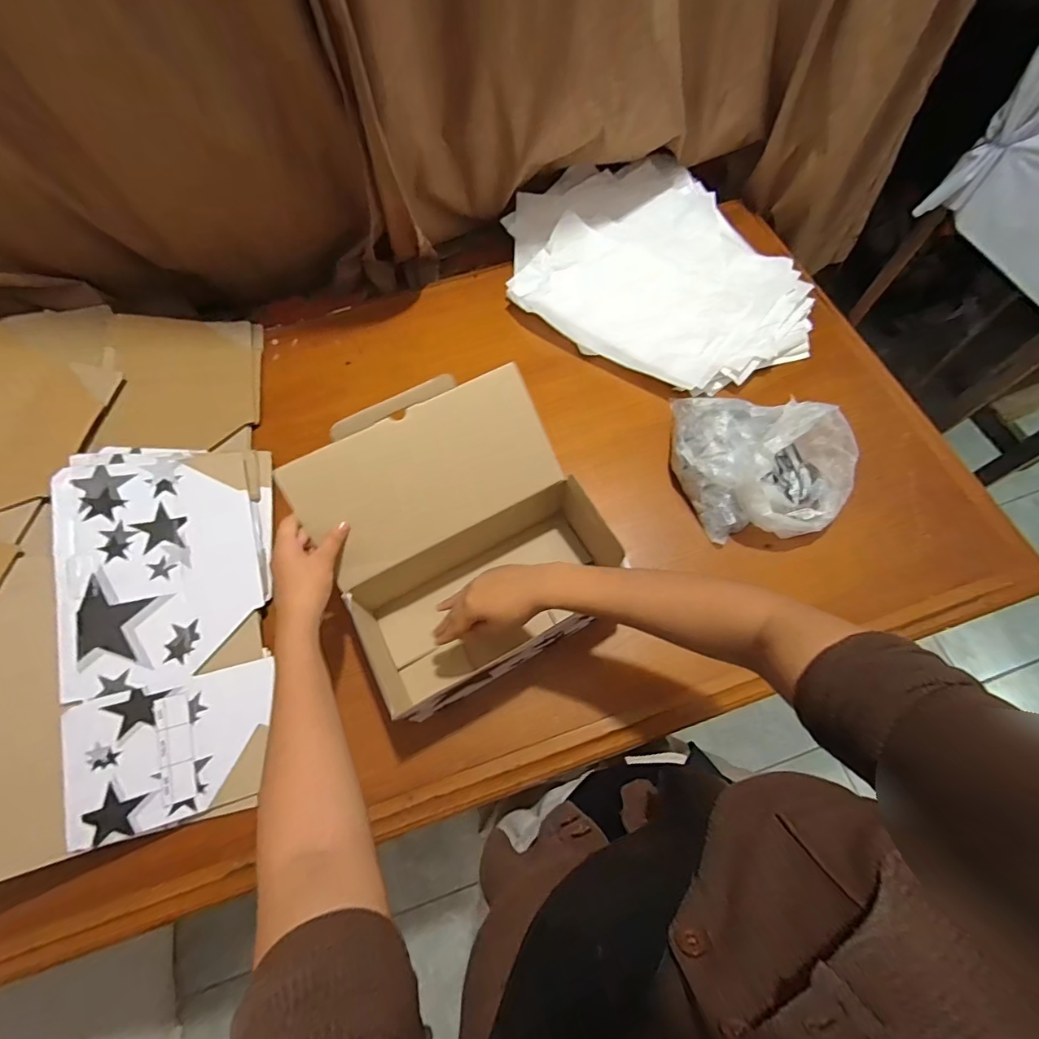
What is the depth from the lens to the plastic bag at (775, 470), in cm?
62.7
